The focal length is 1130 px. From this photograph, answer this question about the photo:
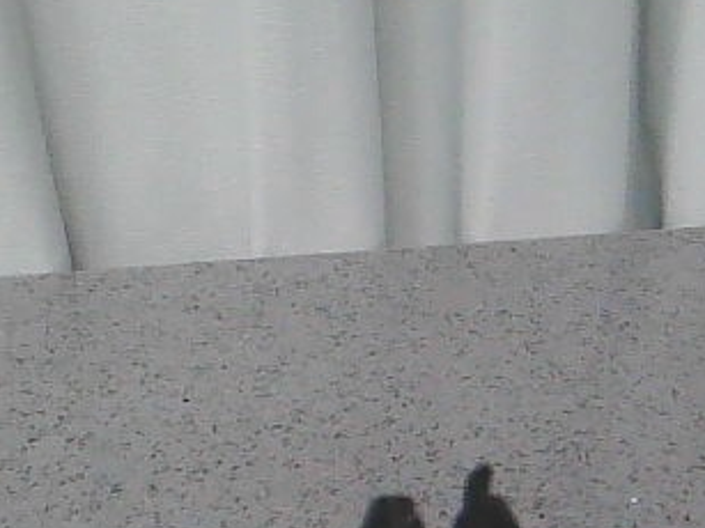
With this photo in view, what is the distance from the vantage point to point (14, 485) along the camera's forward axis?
1.455 ft

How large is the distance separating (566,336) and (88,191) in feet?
0.813

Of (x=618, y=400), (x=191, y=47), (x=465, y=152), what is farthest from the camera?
(x=465, y=152)

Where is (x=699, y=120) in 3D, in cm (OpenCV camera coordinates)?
(18.1, -7.5, 58.0)

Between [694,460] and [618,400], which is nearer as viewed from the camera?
[694,460]

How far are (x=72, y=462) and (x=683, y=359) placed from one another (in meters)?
0.265

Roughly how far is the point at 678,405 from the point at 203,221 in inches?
10.03

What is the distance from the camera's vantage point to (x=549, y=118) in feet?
1.848

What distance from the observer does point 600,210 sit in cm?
60.1

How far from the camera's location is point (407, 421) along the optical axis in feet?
1.543

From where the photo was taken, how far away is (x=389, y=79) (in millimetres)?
564

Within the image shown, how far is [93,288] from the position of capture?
0.559m

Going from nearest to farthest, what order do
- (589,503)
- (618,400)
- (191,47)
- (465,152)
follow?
(589,503) → (618,400) → (191,47) → (465,152)

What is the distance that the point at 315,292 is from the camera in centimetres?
55.4

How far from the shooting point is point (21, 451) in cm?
46.0

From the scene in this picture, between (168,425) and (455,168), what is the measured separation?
208mm

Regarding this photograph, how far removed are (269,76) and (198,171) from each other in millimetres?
69

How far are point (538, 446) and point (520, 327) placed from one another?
0.084 metres

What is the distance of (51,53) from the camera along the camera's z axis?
0.543 meters

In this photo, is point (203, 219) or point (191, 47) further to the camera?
point (203, 219)

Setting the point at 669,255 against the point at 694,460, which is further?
the point at 669,255

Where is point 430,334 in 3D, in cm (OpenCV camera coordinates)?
(3.6, 3.3, 52.3)

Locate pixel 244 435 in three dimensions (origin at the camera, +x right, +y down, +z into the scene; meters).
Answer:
(-0.044, 0.069, 0.465)
